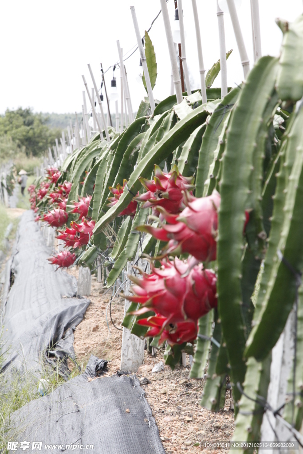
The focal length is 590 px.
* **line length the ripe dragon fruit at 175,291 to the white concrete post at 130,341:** 1.189m
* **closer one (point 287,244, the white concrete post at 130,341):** Point 287,244
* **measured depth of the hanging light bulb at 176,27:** 1.963m
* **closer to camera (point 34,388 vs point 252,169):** Point 252,169
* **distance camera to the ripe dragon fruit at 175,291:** 1.032m
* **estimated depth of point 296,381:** 1.014m
